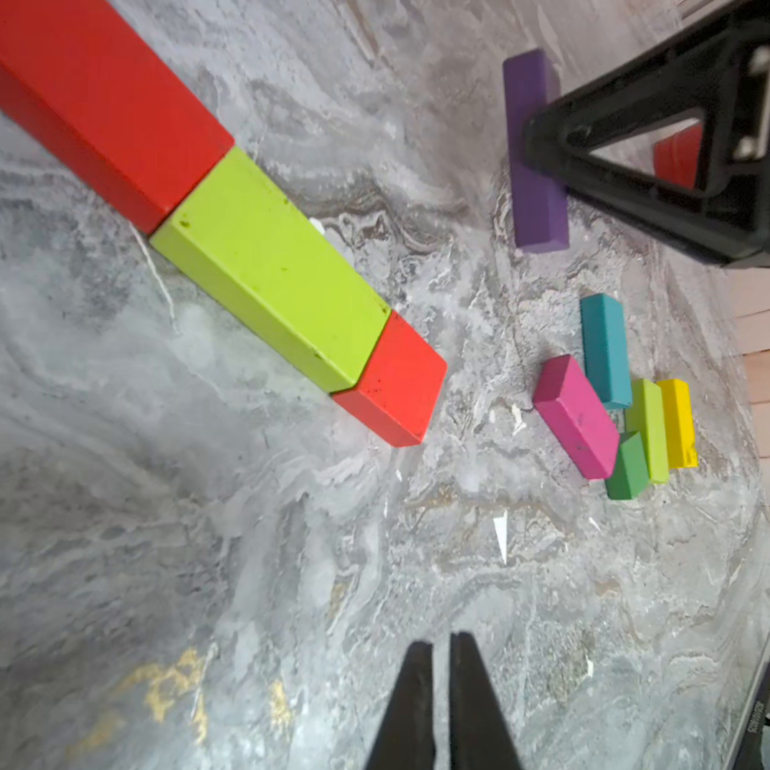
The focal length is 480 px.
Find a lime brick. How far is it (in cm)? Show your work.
Position in the image: (237, 239)
Edges: (242, 321), (322, 235)
Apparent size = √((322 − 242)² + (321 − 235)²) = 117 px
Real size ≈ 3.1 cm
Distance from the camera = focal length × real size / apparent size = 480 × 3.1 / 117 = 12.7 cm
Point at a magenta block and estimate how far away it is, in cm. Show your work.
Position in the image: (567, 403)
Edges: (544, 366), (612, 472)
Apparent size = √((612 − 544)² + (472 − 366)²) = 126 px
Real size ≈ 6.3 cm
Distance from the camera = focal length × real size / apparent size = 480 × 6.3 / 126 = 24.0 cm
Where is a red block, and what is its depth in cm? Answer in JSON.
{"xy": [3, 6], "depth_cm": 9.1}
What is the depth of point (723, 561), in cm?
41.6
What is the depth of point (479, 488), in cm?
19.3
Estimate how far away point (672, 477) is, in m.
0.354
